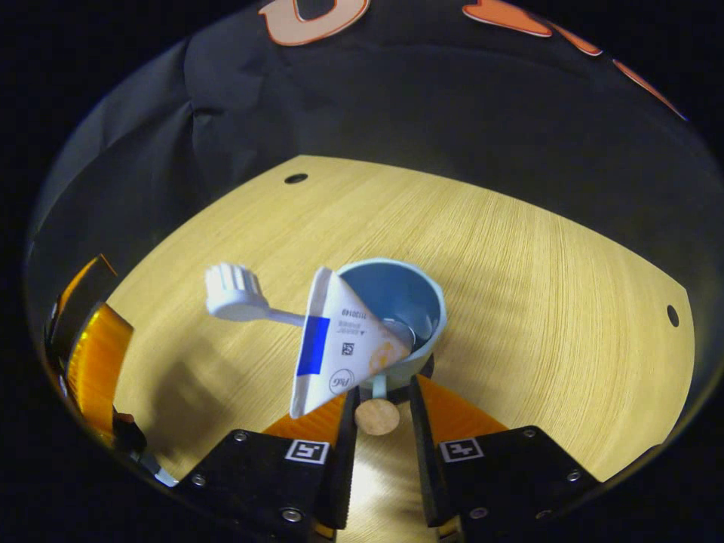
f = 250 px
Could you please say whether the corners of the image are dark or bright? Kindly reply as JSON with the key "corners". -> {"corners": "dark"}
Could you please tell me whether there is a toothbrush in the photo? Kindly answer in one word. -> Yes
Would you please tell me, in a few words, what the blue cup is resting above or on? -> A light wooden table
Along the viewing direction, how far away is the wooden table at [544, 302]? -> 0.23 m.
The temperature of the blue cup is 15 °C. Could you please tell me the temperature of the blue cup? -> The temperature of the blue cup is 15 °C.
